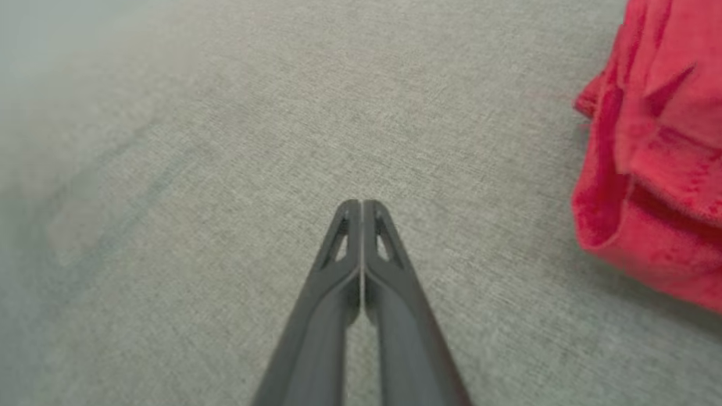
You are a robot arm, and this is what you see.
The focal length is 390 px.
### Pick the nearer of the point at x=162, y=166 and the point at x=623, y=369.
The point at x=623, y=369.

### What's the spatial distance between the point at x=623, y=369 and the point at x=231, y=101?
20.8 centimeters.

### Pick the nearer of the point at x=231, y=101 and the point at x=460, y=80.
The point at x=460, y=80.

### Given 40 centimeters, is the point at x=42, y=280 nearer the camera than that? Return a boolean.
True

